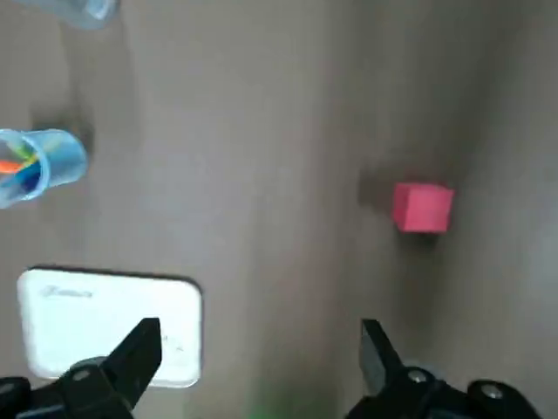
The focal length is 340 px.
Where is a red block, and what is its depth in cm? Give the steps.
Pixel: (421, 204)
Endpoints: (393, 206), (450, 209)
Span in the image = sqrt((450 - 393)^2 + (209 - 206)^2) = 57 px
Physical span ≈ 7.8 cm
Distance from the camera = focal length * physical span / span in the image = 340 * 7.8 / 57 = 46.5 cm
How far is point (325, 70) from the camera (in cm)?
47.9
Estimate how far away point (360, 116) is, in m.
0.50
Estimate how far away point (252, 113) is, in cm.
49.6
